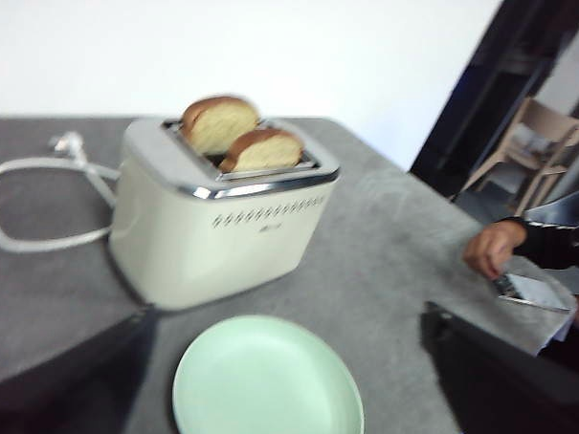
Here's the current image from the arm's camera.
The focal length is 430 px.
> how far ahead along the gripper direction is the toaster
I need it in m. Answer in a sentence.
The forward distance from the fingertips along the gripper's axis to the toaster is 0.302 m.
> In the left-right direction, how far is the toaster from the fingers in m? Answer in a sentence.
To be in line with the toaster, the fingertips should slide 0.075 m left.
